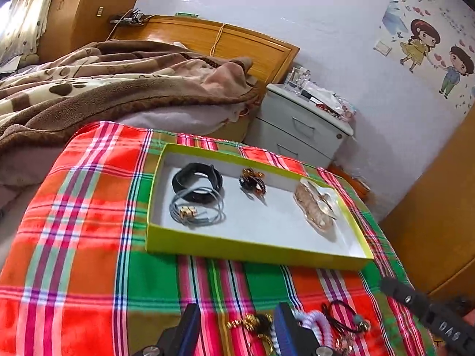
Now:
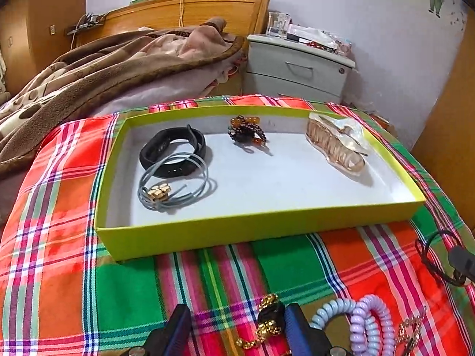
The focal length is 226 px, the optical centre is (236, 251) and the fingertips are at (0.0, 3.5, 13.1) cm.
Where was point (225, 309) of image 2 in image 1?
[221, 302]
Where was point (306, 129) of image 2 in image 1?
[295, 190]
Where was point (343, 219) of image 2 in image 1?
[308, 260]
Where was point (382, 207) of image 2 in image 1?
[339, 257]
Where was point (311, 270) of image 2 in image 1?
[279, 290]
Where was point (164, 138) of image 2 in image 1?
[192, 169]
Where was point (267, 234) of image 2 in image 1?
[256, 259]
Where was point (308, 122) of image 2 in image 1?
[298, 185]
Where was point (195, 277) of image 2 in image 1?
[204, 276]
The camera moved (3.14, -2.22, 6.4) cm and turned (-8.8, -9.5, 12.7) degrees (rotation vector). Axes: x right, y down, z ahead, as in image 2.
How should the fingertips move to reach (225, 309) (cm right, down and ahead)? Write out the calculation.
Match in image 1: (221, 302)
Lens distortion: small
Corrected for the turn = (221, 302) rotated by (8.8, 9.5, -12.7) degrees = (266, 265)
Shift in y = 265 - 309 = -44 px
Pixels from centre = 265 - 251 = 14 px
Depth = (focal length * move down - pixels from centre * move ahead) / shift = (226 * (-2.22) - 14 * 6.4) / (-44) = (-501.72 - 89.6) / (-44) = -591.32 / (-44) = 13.4 cm
Right of the camera = (x - centre x) * depth / focal length = (225 - 236) * 13.4 / 226 = -0.7 cm
Down from the camera = (y - centre y) * depth / focal length = (309 - 251) * 13.4 / 226 = 3.4 cm
Offset = (right, down, depth) - fingertips = (-0.7, 3.4, 13.4) - (0.0, 3.5, 13.1) = (-0.7, -0.1, 0.3) cm
Would closing now pinch that exact spot? yes
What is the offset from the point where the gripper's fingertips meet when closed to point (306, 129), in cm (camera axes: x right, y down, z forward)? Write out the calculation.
Match in image 1: (295, 190)
Lens distortion: too large to triangulate
Depth: about 23.6 cm
Right of the camera: about 8.5 cm
Down from the camera: about -14.7 cm
Offset = (right, down, depth) - fingertips = (8.5, -14.7, 23.6) - (0.0, 3.5, 13.1) = (8.5, -18.2, 10.5) cm
Would closing now pinch that exact spot? no
